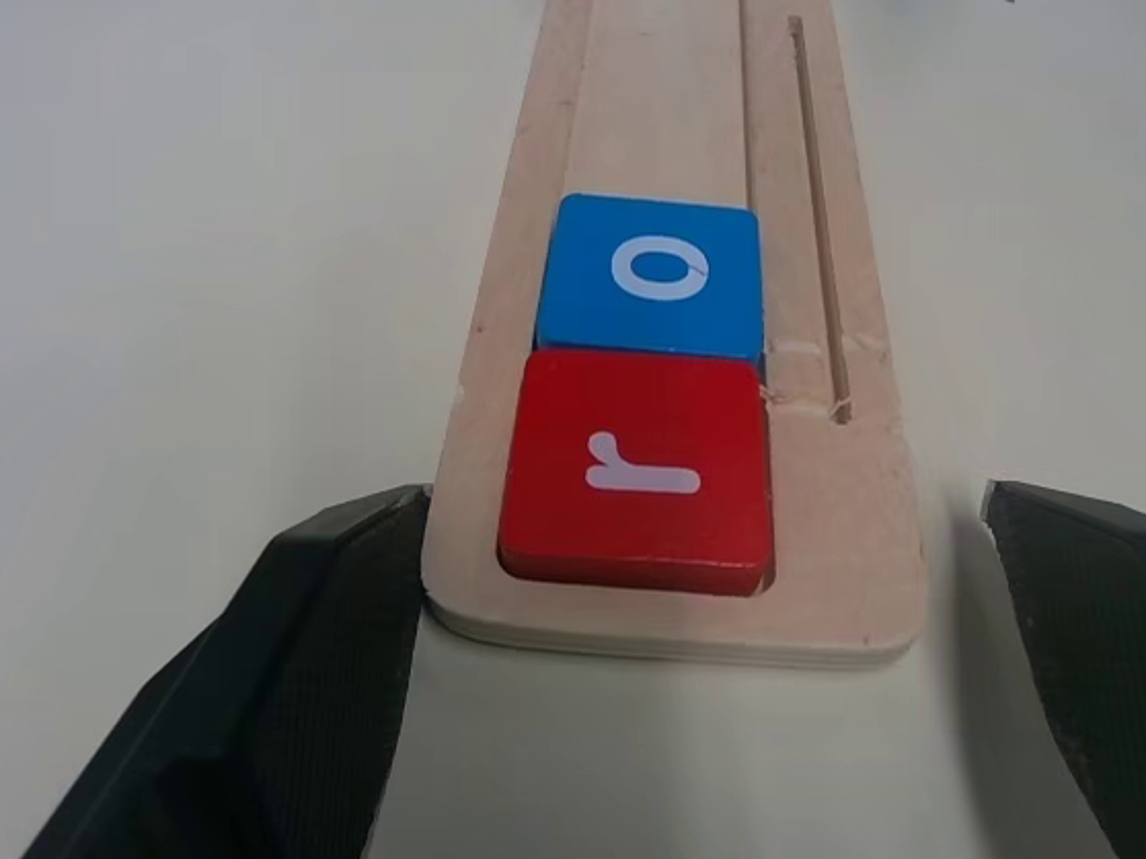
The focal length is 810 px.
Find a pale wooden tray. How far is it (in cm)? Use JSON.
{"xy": [684, 79], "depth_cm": 15.9}
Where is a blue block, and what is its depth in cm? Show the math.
Pixel: (643, 274)
Endpoints: (548, 269), (761, 287)
Apparent span = √((761 − 548)² + (287 − 269)²) = 214 px
Physical span ≈ 3.1 cm
Distance = focal length × physical span ÷ apparent span = 810 × 3.1 ÷ 214 = 11.7 cm
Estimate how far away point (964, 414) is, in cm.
11.8
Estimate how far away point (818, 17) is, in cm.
17.2
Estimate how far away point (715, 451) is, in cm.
10.0
